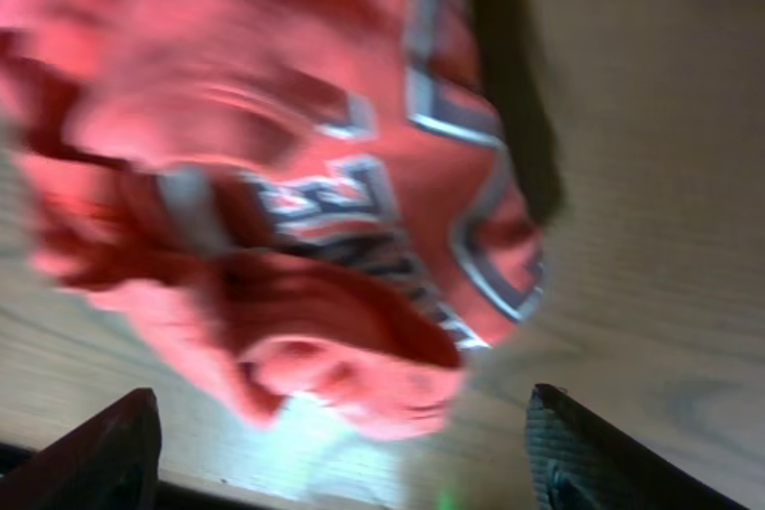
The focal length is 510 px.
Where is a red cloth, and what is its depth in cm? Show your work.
Pixel: (279, 210)
Edge pixels: (30, 201), (523, 201)
Size in pixels = 523 - 30 = 493 px
True size ≈ 16.4 cm
Depth = focal length · true size / size in pixels = 510 · 16.4 / 493 = 17.0 cm
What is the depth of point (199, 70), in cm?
13.5
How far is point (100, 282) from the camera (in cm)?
14.9
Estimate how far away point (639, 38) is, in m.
0.188
